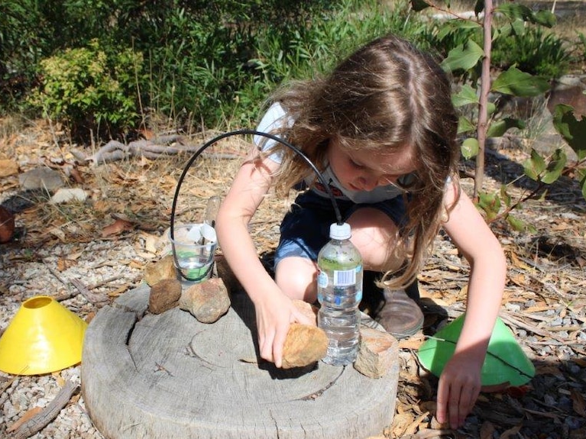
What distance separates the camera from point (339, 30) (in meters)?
4.71

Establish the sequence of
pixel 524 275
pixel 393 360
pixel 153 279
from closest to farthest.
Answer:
1. pixel 393 360
2. pixel 153 279
3. pixel 524 275

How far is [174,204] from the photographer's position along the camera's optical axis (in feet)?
7.26

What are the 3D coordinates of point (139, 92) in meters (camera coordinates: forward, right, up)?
(4.33, -1.10, 0.91)

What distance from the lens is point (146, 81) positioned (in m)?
4.49

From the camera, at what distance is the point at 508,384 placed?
2101mm

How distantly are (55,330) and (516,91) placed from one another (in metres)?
2.12

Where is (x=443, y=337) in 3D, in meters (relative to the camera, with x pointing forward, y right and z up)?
(2.28, 0.56, -0.44)

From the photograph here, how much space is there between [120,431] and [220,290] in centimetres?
63

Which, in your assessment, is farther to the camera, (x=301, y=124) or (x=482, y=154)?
(x=482, y=154)

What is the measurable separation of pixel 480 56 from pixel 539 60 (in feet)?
9.65

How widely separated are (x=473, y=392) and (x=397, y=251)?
2.16 feet

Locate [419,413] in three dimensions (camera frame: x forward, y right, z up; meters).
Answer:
(2.01, 0.42, -0.64)

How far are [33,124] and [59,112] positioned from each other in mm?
609

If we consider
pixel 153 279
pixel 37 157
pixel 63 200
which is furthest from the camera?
pixel 37 157

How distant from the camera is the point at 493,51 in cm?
541

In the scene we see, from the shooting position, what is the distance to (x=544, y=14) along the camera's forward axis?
2697 mm

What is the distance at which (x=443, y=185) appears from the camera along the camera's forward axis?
195 centimetres

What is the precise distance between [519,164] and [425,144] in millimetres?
3113

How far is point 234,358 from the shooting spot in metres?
2.00

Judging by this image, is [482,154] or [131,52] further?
[131,52]

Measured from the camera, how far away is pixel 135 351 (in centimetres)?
199

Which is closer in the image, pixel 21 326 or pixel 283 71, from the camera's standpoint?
pixel 21 326
